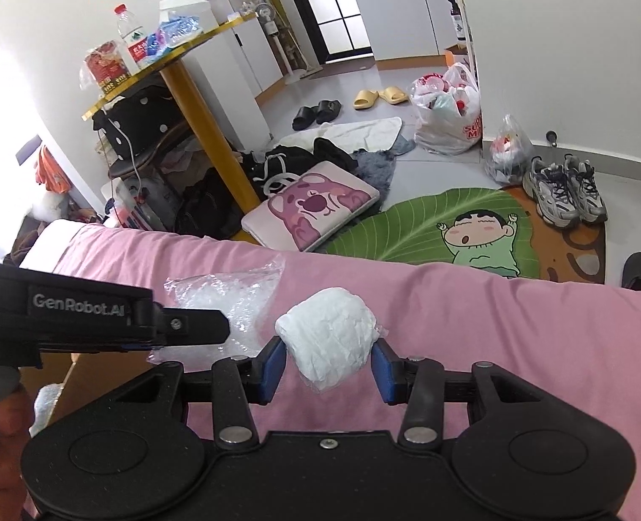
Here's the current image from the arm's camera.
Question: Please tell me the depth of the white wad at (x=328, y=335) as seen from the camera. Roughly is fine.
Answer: Roughly 12 centimetres

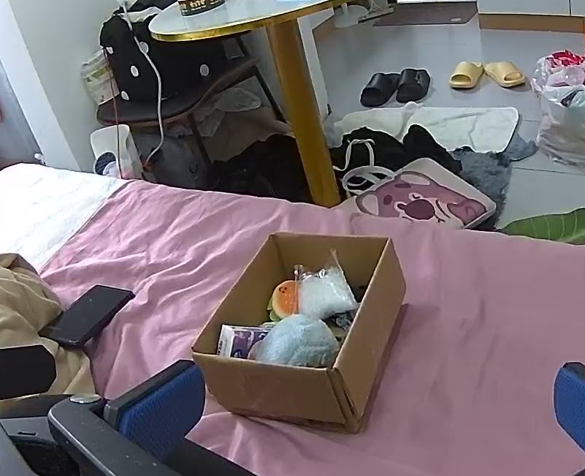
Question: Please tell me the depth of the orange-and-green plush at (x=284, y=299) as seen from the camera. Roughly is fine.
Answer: Roughly 60 centimetres

